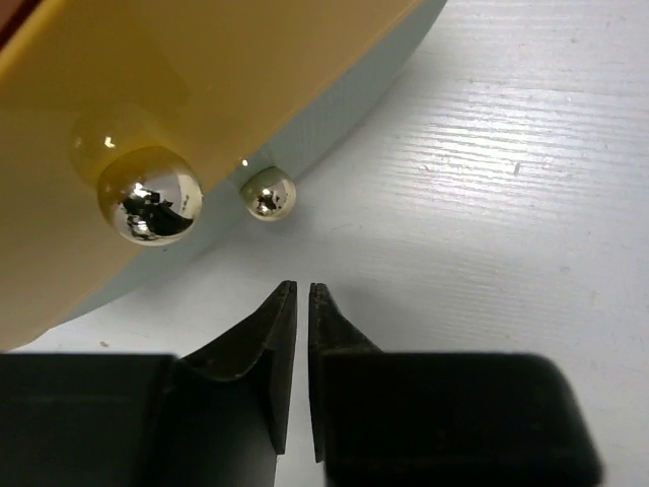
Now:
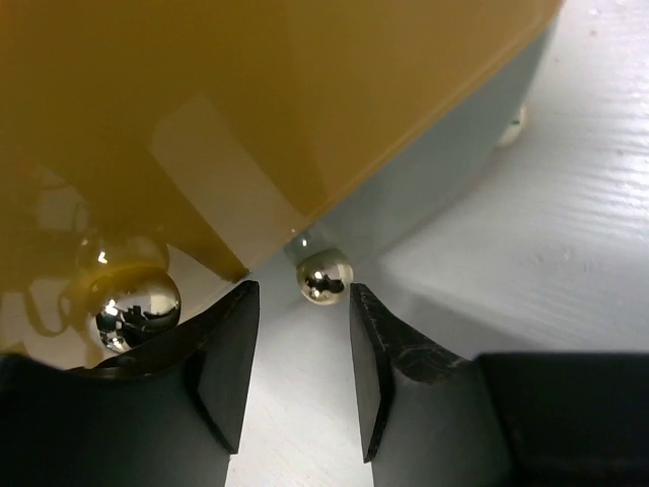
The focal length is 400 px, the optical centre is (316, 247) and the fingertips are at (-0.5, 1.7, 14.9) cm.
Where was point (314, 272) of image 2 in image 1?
[263, 189]
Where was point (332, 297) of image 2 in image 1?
[275, 213]
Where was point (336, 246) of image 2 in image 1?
[274, 163]
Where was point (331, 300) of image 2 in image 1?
[274, 216]
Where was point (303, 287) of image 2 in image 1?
[252, 203]
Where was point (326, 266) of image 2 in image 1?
[273, 182]
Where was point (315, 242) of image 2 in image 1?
[256, 161]
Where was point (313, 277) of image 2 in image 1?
[261, 194]
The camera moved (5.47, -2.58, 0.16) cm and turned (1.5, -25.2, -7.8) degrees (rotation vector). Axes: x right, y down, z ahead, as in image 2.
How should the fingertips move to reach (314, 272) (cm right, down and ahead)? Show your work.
Same point in image 1: (263, 189)
Lens distortion: small
Corrected for the turn = (263, 189) rotated by (-1.5, 25.2, 7.8) degrees = (451, 203)
Disparity in x = 451 - 314 = 137 px
Pixels from centre = 451 - 316 = 135 px
Depth = (focal length * move right - pixels from centre * move ahead) / disparity = (400 * 5.47 - 135 * 0.16) / 137 = (2188 - 21.6) / 137 = 2166.4 / 137 = 15.8 cm
Right of the camera = (x - centre x) * depth / focal length = (314 - 316) * 15.8 / 400 = -0.1 cm
Down from the camera = (y - centre y) * depth / focal length = (272 - 247) * 15.8 / 400 = 1.0 cm
Offset = (right, down, depth) - fingertips = (-0.1, 1.0, 15.8) - (-0.5, 1.7, 14.9) = (0.4, -0.7, 0.9) cm
Between the fingers? maybe
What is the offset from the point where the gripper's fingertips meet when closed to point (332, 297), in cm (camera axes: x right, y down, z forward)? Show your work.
Same point in image 1: (275, 213)
Lens distortion: small
Corrected for the turn = (275, 213) rotated by (-1.5, 25.2, 7.8) degrees = (461, 229)
Disparity in x = 461 - 332 = 129 px
Pixels from centre = 461 - 316 = 145 px
Depth = (focal length * move right - pixels from centre * move ahead) / disparity = (400 * 5.47 - 145 * 0.16) / 129 = (2188 - 23.2) / 129 = 2164.8 / 129 = 16.8 cm
Right of the camera = (x - centre x) * depth / focal length = (332 - 316) * 16.8 / 400 = 0.7 cm
Down from the camera = (y - centre y) * depth / focal length = (297 - 247) * 16.8 / 400 = 2.1 cm
Offset = (right, down, depth) - fingertips = (0.7, 2.1, 16.8) - (-0.5, 1.7, 14.9) = (1.2, 0.4, 1.9) cm
Between the fingers? maybe
